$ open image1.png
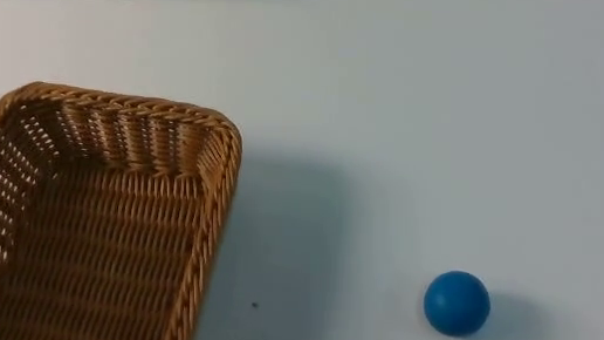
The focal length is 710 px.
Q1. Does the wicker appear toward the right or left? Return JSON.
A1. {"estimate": "left"}

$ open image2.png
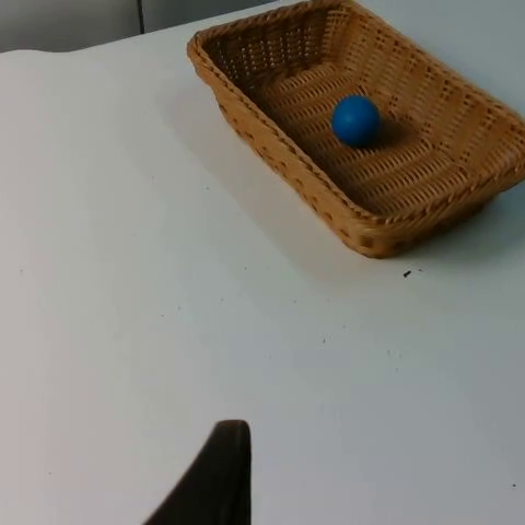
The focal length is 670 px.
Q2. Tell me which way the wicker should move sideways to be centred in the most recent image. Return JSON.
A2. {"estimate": "left"}

